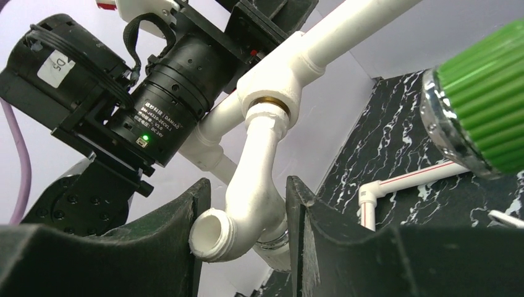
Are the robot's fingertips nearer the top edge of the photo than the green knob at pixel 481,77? No.
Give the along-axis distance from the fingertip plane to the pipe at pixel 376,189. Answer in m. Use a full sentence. In the gripper's forward direction, the gap from the tips to the pipe at pixel 376,189 measures 0.194 m.
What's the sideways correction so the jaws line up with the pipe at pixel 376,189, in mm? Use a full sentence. Compared with the fingertips, the pipe at pixel 376,189 sits off to the side by 233 mm right.
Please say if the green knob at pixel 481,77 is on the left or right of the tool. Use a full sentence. The green knob at pixel 481,77 is positioned to the gripper's right.
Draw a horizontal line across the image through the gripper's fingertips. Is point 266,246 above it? No.
